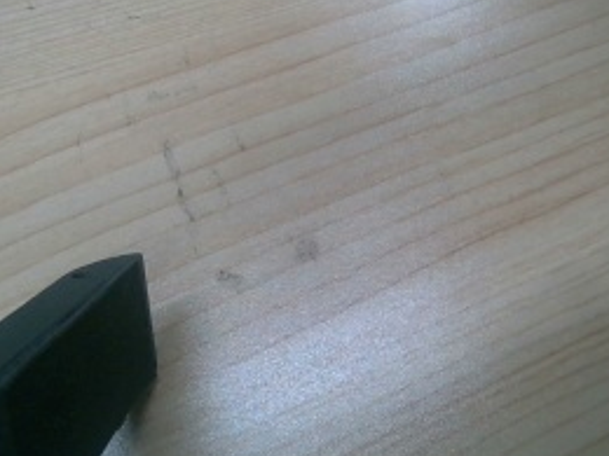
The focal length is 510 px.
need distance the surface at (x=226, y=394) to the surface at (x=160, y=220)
I'd say 0.041 m.
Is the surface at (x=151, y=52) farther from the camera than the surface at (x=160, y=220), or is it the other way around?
The surface at (x=151, y=52) is the more distant one.
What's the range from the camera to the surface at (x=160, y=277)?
Depth: 0.109 m.
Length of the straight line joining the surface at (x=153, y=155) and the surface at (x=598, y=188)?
Around 0.104 m.
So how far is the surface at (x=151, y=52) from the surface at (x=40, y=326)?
Around 0.095 m.
